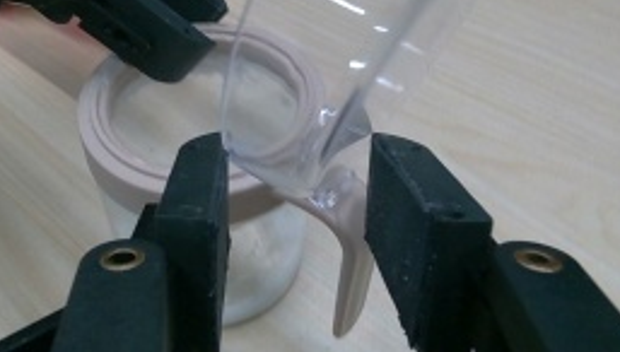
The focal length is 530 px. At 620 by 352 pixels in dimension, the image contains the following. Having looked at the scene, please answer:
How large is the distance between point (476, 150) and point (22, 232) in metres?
0.232

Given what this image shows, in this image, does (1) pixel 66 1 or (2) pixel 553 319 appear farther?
(1) pixel 66 1

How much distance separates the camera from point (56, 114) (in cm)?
27.6

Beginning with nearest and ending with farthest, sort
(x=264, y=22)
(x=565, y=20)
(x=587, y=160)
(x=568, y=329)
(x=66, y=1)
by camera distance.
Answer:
1. (x=568, y=329)
2. (x=264, y=22)
3. (x=66, y=1)
4. (x=587, y=160)
5. (x=565, y=20)

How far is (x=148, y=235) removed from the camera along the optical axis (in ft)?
0.249

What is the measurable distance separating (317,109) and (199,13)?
11.3 cm

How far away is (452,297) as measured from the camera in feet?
0.260

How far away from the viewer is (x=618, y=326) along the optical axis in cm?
6.2

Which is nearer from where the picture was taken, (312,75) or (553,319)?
(553,319)

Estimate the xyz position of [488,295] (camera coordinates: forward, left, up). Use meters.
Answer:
(0.075, -0.024, -0.016)

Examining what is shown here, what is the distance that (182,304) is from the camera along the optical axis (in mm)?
74

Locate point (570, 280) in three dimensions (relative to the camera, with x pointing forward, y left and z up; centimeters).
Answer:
(6.9, -3.2, -1.3)

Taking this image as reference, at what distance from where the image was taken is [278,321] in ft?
0.716

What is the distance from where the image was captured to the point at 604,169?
291mm

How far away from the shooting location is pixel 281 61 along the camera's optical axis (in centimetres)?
8.8

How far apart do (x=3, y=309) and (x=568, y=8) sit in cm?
40.1

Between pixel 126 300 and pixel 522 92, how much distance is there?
30.9 centimetres

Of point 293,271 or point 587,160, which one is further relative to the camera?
point 587,160

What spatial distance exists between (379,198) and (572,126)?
0.255 metres

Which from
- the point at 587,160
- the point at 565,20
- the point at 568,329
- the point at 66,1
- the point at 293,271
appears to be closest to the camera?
the point at 568,329

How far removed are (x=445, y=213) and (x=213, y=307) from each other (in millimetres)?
36

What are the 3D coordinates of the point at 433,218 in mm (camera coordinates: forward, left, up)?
(76, -17, -6)

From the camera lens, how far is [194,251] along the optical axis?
7.3 cm
